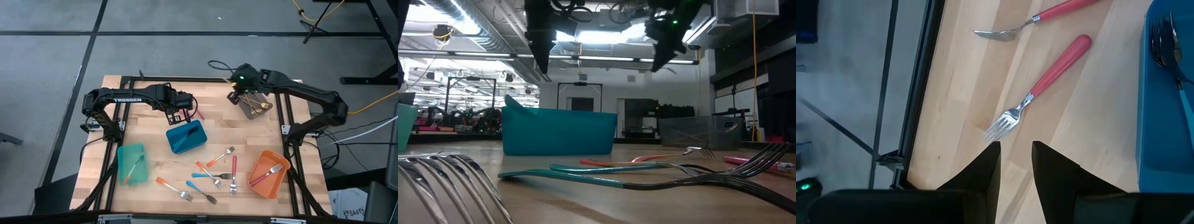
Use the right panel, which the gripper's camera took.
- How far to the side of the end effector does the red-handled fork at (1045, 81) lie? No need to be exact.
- right by 5 centimeters
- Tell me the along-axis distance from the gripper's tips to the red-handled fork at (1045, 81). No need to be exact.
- about 17 centimeters
